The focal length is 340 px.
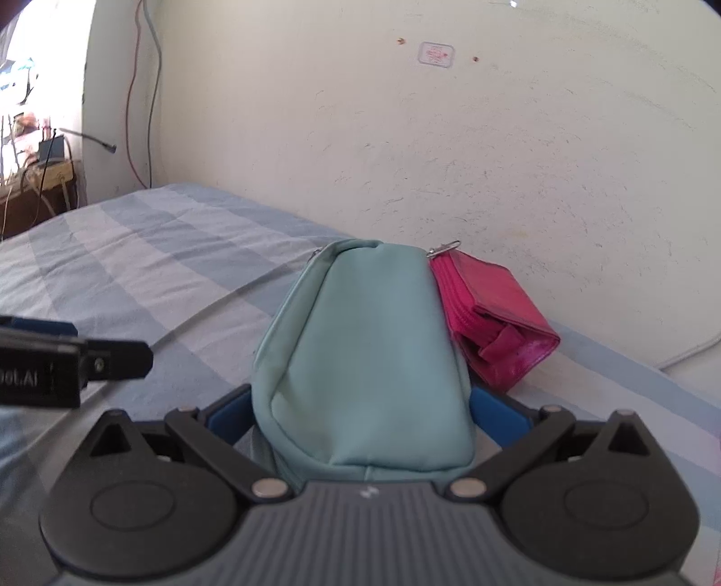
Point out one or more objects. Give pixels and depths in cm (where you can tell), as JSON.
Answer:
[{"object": "teal pouch", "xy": [365, 356]}, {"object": "pink wallet", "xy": [496, 324], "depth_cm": 14.1}, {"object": "wall", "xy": [451, 148], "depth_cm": 26.9}]

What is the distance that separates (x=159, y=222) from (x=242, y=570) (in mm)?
326

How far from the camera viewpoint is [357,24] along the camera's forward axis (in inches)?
9.46

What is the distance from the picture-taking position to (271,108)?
1.089 ft

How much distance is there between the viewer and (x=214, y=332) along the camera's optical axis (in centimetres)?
17.0

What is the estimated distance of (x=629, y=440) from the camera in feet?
0.21

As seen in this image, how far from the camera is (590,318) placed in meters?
0.27

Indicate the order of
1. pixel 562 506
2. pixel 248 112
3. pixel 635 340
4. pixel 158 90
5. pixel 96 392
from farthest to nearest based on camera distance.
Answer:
pixel 158 90 > pixel 248 112 > pixel 635 340 > pixel 96 392 > pixel 562 506

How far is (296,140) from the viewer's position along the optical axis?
13.32 inches

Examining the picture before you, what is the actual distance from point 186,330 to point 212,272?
0.212ft

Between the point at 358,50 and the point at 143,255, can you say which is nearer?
the point at 143,255

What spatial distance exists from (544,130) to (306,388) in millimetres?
266

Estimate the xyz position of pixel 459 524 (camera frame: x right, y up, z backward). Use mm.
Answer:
(15, -36, -45)

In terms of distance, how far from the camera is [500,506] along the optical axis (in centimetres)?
5.0

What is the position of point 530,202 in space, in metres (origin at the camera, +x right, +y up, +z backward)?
(0.140, 0.092, -0.257)

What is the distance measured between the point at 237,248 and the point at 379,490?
0.24 m

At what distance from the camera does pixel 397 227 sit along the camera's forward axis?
13.14 inches

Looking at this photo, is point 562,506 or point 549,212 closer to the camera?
point 562,506
